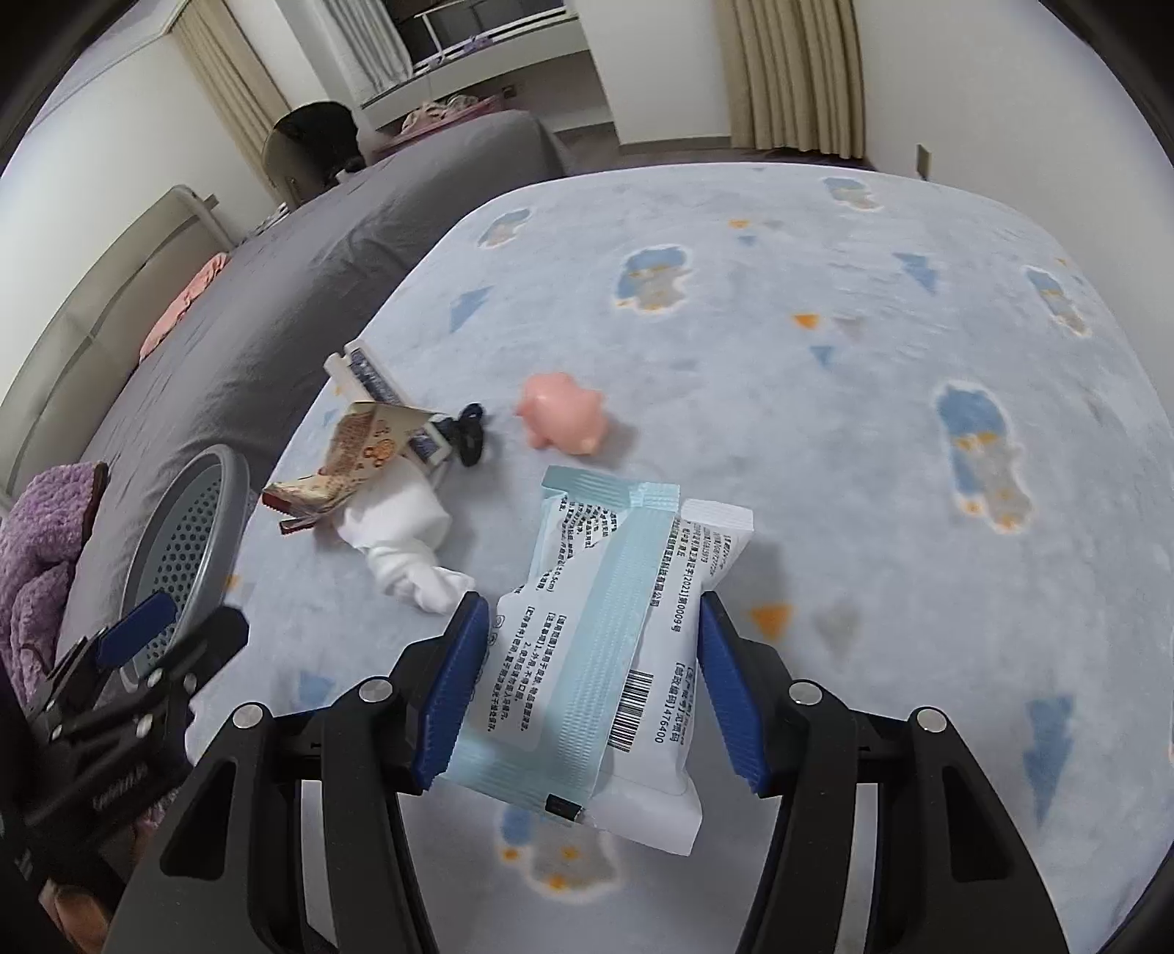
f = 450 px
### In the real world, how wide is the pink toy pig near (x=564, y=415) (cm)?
roughly 4.3 cm

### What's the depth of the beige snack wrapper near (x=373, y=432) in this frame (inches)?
roughly 7.6 in

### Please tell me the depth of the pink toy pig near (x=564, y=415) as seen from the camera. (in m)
roughly 0.199 m

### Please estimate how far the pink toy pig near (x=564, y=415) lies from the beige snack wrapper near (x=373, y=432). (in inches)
roughly 3.6 in

